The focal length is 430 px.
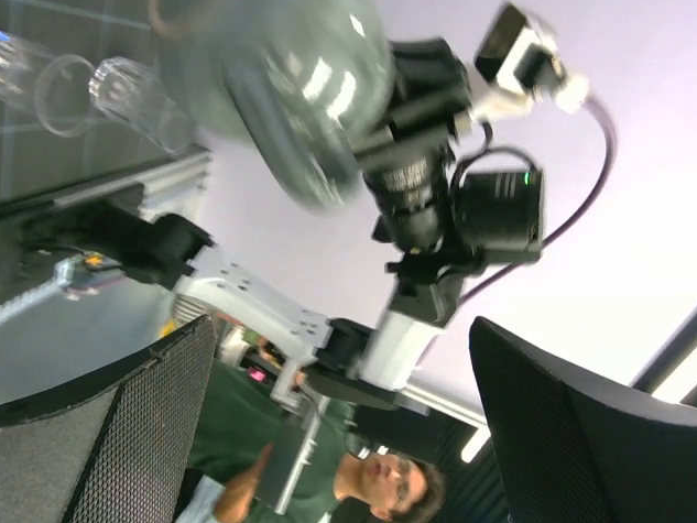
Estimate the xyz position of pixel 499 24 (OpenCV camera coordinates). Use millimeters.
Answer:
(94, -148, 267)

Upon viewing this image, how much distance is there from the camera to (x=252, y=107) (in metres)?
0.155

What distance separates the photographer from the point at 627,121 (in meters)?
0.655

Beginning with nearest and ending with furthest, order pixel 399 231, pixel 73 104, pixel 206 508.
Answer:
pixel 399 231, pixel 73 104, pixel 206 508

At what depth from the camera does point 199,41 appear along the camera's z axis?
0.166m

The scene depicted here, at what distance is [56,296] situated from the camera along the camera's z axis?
548 millimetres

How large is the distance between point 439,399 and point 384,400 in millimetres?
541

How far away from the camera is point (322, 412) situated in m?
1.021

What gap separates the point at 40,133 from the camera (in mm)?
420

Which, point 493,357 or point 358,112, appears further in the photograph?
point 358,112

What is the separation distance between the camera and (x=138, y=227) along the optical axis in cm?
52.5

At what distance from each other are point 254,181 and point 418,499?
1.043 m

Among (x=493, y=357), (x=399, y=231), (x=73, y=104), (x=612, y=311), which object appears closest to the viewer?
(x=493, y=357)

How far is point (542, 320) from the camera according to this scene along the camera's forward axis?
81.2cm

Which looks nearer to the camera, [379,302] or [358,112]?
[358,112]

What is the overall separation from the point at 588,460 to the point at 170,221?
52.2cm

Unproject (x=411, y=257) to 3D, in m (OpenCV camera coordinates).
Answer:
(0.051, -0.004, 0.355)

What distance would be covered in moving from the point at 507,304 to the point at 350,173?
2.326ft

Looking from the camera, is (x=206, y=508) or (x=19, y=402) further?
(x=206, y=508)

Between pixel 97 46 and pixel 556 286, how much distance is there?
770 mm

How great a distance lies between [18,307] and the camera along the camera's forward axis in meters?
0.488

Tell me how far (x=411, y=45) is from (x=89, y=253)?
1.667 ft

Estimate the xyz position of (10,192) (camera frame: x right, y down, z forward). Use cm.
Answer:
(-32.8, -6.7, 41.7)
